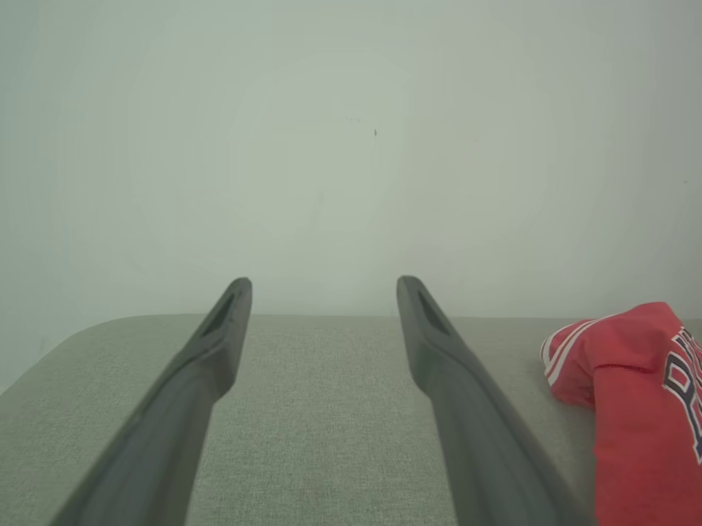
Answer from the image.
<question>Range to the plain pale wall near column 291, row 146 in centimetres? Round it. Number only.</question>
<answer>53</answer>
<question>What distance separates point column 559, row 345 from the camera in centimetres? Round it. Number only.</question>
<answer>34</answer>
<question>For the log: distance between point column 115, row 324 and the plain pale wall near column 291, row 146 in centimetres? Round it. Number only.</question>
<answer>35</answer>
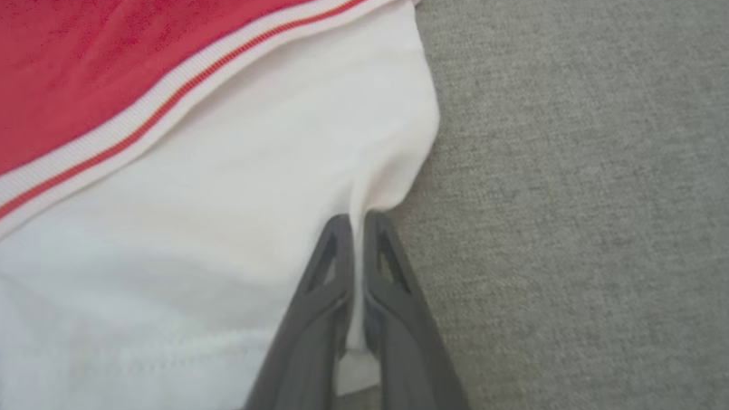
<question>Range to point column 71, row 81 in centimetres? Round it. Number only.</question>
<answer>13</answer>
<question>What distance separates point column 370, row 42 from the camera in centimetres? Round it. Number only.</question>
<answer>14</answer>
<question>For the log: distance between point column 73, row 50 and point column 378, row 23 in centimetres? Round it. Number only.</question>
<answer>10</answer>
